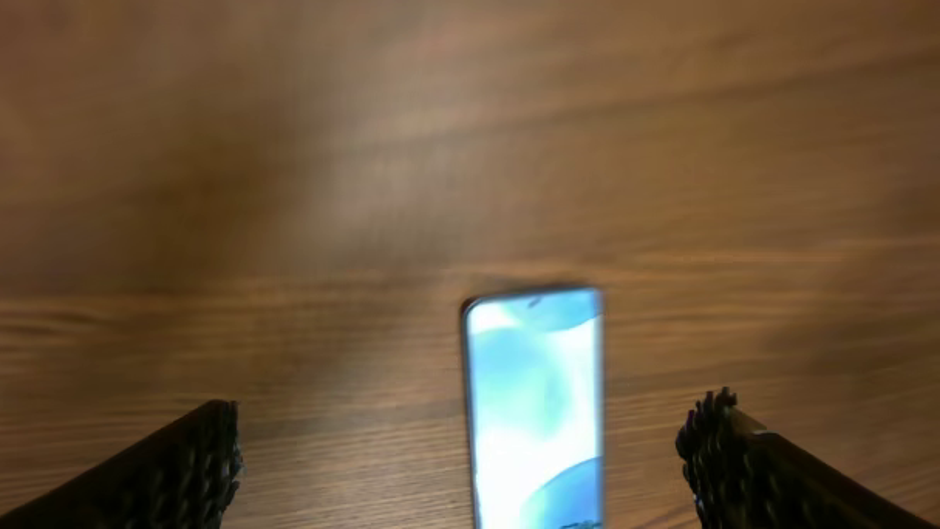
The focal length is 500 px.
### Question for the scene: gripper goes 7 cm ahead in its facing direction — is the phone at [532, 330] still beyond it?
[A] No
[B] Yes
B

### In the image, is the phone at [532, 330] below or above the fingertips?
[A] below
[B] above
B

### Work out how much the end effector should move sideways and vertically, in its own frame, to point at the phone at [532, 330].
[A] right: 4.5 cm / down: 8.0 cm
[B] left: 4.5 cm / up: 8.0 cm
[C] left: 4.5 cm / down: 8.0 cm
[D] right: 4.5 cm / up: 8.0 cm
A

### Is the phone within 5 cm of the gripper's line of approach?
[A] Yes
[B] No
B

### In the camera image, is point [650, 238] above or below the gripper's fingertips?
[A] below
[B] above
B

